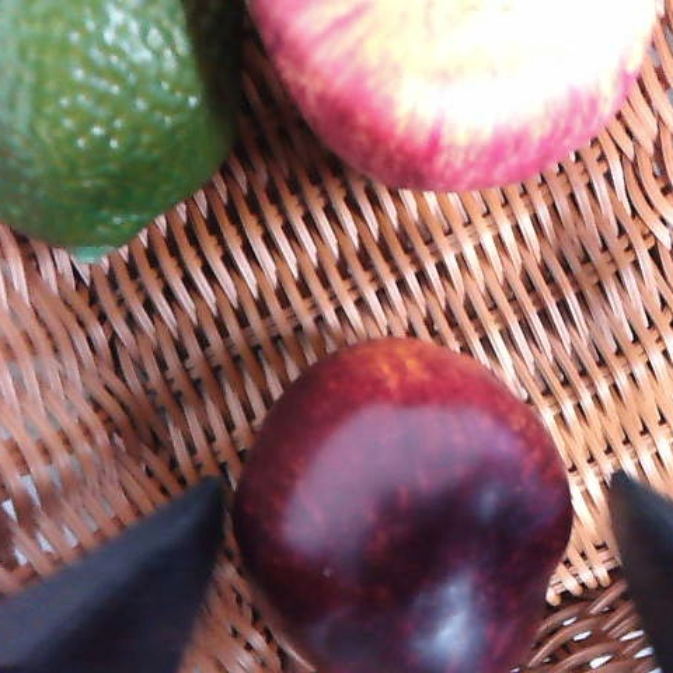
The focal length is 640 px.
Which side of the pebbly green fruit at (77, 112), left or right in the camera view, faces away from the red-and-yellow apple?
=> left
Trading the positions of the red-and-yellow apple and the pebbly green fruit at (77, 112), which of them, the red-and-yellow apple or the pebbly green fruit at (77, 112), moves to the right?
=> the pebbly green fruit
